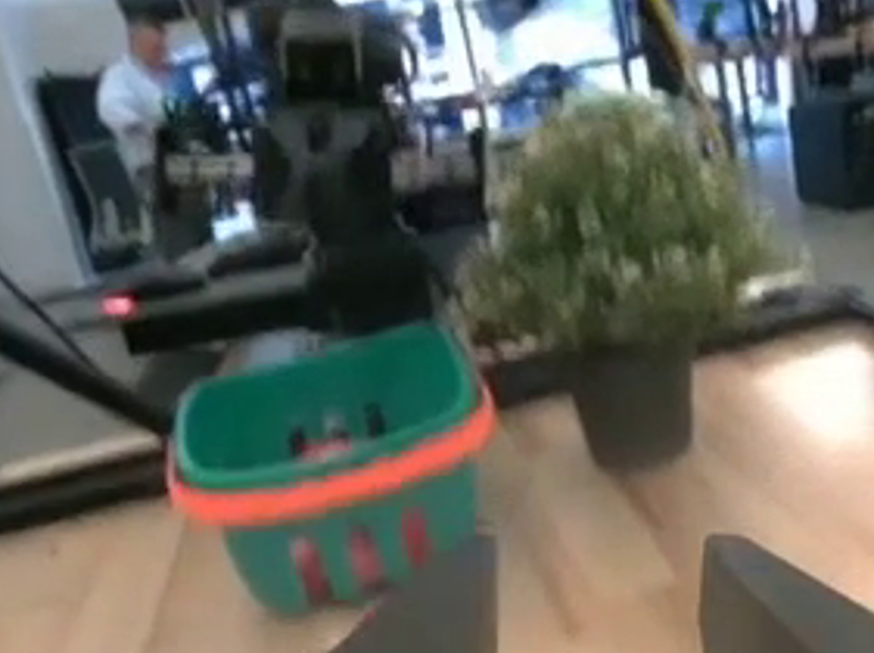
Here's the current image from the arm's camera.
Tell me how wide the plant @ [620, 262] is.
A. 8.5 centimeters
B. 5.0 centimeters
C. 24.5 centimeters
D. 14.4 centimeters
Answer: D
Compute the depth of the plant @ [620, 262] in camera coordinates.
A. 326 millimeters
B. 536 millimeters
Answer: B
